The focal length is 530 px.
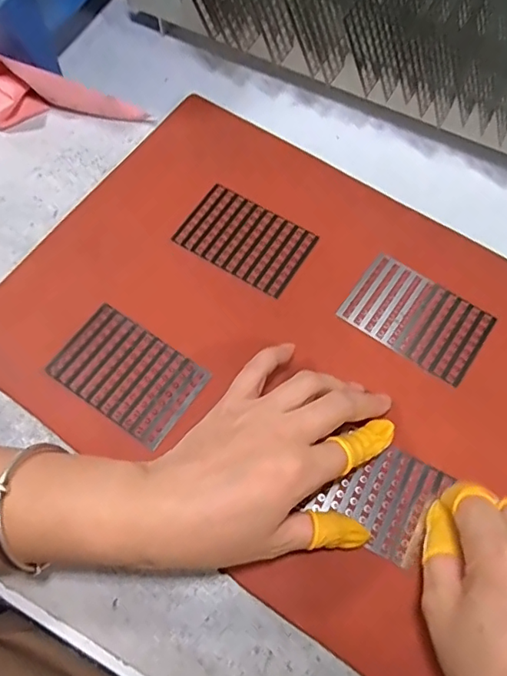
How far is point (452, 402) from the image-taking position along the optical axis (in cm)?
39.1

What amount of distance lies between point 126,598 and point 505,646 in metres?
0.181

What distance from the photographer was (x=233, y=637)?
0.896ft

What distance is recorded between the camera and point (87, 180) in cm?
39.6

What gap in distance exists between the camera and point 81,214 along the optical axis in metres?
0.378

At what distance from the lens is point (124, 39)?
46.1 centimetres

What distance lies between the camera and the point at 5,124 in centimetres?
41.1

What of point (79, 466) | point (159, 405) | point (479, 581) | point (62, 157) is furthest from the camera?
point (62, 157)

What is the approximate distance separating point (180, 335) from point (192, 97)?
0.198 meters

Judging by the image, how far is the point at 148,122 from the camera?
412 millimetres

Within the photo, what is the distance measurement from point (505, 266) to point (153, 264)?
24.5 centimetres

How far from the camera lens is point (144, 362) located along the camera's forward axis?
0.325 m

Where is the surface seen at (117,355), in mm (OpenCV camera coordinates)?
(-84, 11, 327)

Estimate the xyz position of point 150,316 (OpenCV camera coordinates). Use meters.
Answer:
(-0.068, -0.015, 0.356)

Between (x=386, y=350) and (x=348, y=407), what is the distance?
12.2 centimetres

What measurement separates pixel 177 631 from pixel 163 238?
0.236m

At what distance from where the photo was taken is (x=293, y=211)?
0.371 metres

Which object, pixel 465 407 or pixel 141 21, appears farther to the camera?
pixel 141 21

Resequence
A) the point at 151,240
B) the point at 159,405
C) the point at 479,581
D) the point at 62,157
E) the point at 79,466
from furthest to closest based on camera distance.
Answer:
the point at 62,157 → the point at 151,240 → the point at 159,405 → the point at 79,466 → the point at 479,581

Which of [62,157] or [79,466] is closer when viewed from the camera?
[79,466]

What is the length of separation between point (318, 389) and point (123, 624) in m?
0.158

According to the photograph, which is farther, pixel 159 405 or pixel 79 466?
pixel 159 405

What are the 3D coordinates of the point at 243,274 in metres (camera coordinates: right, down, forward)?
(-0.007, -0.042, 0.352)
